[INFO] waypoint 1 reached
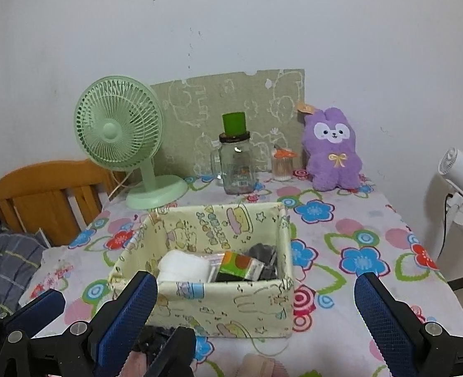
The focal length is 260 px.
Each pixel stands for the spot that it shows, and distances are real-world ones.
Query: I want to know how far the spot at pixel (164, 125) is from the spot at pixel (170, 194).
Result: The estimated distance from the spot at pixel (170, 194) to the spot at pixel (164, 125) is 214 mm.
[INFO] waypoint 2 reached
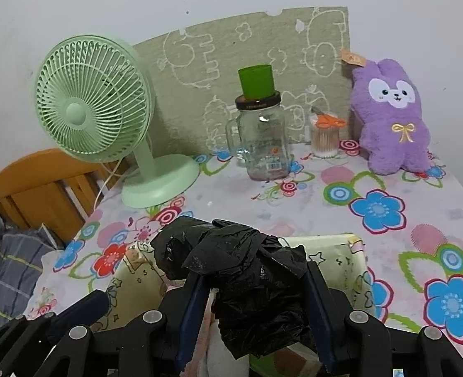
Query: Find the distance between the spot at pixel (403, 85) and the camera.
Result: The camera is separated from the spot at pixel (403, 85) by 352 mm.
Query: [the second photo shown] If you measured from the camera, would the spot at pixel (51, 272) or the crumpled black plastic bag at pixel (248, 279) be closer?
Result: In the depth comparison of the spot at pixel (51, 272) and the crumpled black plastic bag at pixel (248, 279), the closer one is the crumpled black plastic bag at pixel (248, 279).
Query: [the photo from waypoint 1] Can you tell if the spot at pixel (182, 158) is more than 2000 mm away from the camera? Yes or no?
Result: No.
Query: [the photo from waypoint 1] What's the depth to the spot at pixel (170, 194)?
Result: The estimated depth of the spot at pixel (170, 194) from the camera is 634 mm.
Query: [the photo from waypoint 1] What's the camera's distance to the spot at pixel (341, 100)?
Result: Seen from the camera, the spot at pixel (341, 100) lies at a depth of 624 mm.
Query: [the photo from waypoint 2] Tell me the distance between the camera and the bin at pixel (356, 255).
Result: The bin at pixel (356, 255) has a depth from the camera of 157 mm.
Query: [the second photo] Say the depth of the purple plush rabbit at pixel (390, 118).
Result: The purple plush rabbit at pixel (390, 118) is at a depth of 347 mm.
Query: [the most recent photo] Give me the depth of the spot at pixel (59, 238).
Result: The depth of the spot at pixel (59, 238) is 854 mm.
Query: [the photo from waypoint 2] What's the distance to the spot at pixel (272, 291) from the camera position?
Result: The spot at pixel (272, 291) lies at roughly 103 mm from the camera.
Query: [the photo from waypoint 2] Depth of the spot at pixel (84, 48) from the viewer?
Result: The estimated depth of the spot at pixel (84, 48) from the camera is 269 mm.
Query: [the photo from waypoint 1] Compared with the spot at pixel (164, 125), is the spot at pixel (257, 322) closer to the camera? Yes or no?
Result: Yes.
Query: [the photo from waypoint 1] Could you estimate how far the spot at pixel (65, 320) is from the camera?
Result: In camera coordinates, the spot at pixel (65, 320) has a depth of 298 mm.
